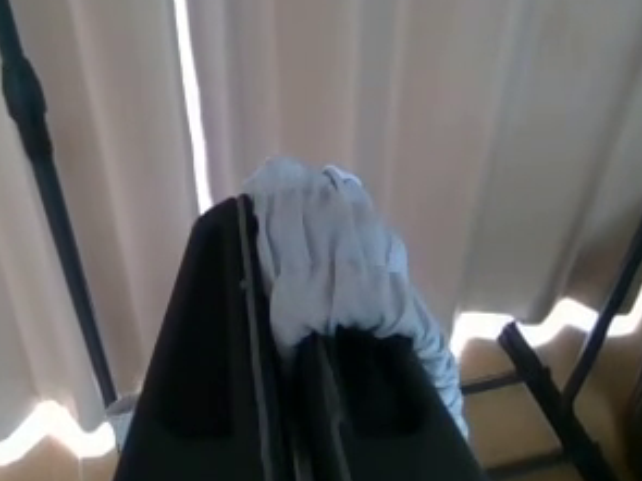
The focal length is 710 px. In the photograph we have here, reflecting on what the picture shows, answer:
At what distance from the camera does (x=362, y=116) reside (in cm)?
95.1

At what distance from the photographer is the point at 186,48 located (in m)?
0.781

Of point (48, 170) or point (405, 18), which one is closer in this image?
point (48, 170)

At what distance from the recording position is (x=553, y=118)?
1079 mm

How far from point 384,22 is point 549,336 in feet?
2.611

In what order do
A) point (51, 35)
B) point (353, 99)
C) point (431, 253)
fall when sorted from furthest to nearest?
point (431, 253) > point (353, 99) > point (51, 35)

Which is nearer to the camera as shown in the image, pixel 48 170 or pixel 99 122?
pixel 48 170

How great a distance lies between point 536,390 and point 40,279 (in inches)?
35.29

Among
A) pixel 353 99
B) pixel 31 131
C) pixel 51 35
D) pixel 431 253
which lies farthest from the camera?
pixel 431 253

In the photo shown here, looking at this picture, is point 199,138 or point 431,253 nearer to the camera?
point 199,138

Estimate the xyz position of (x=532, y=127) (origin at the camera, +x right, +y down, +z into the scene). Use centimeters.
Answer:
(29.8, -16.4, 108.5)

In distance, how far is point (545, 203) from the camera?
1.201m

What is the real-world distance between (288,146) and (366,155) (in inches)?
4.41

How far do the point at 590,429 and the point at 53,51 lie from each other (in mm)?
1073

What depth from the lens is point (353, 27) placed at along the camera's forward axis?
2.749 feet

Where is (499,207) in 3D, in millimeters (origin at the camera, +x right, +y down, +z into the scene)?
(277, -52, 1185)

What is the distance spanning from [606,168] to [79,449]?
0.999m

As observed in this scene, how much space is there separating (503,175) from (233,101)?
472mm

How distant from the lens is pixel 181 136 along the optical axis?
0.858 metres

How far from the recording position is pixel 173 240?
0.985 meters

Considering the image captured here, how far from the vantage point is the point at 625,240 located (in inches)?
52.30

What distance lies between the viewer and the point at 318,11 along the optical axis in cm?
83.6

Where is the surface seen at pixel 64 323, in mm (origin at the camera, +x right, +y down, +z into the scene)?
(-385, 123, 1023)
